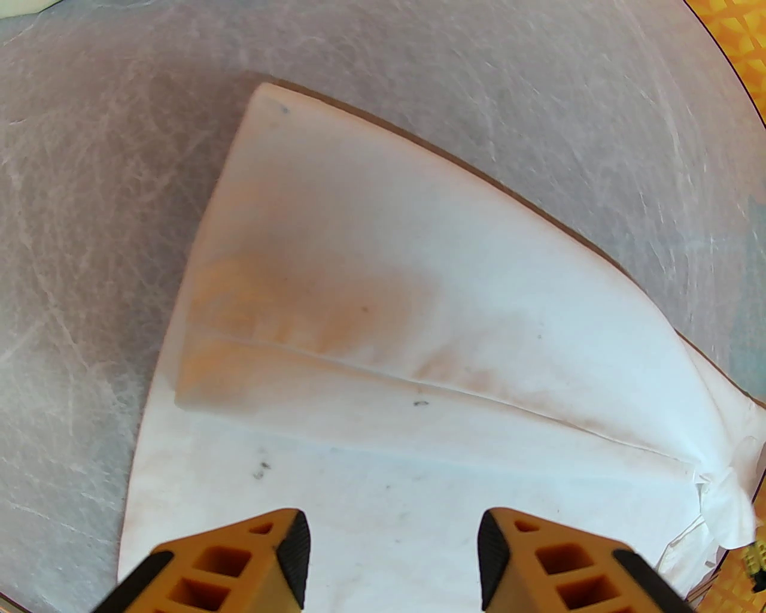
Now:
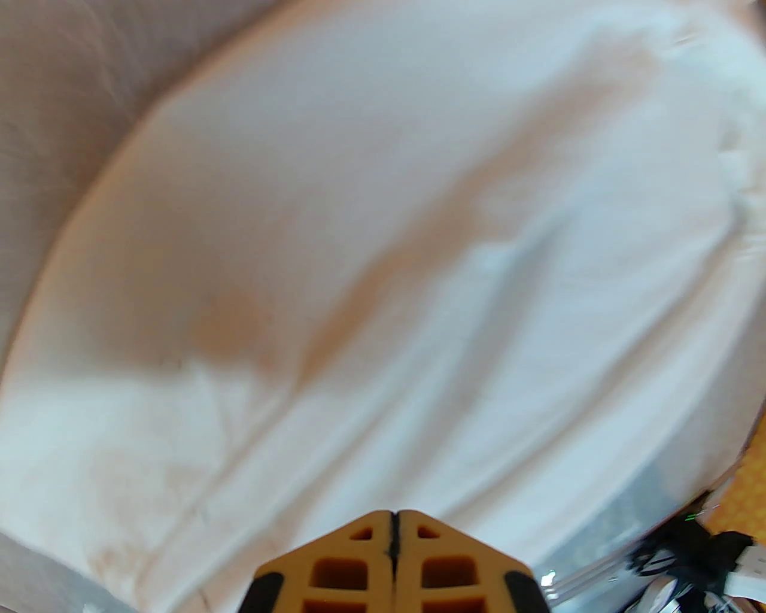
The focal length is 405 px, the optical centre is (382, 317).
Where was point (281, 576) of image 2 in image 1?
on the gripper
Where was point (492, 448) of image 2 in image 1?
[597, 489]
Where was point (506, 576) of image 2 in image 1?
on the gripper
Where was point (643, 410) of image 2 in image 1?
[669, 491]
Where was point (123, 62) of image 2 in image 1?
[503, 146]
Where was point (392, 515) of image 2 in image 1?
on the gripper
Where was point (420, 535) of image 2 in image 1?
on the gripper
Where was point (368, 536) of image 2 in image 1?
on the gripper
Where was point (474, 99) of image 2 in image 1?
[640, 255]
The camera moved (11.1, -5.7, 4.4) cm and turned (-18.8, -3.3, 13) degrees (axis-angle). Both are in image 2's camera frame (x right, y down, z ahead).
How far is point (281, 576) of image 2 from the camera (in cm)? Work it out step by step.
In image 1: it moves with the camera, so can't triangulate
Estimated depth ≈ 5.9 cm
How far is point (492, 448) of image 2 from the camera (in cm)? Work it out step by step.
In image 1: (597, 489)
Lens distortion: too large to triangulate
Estimated depth ≈ 17.4 cm
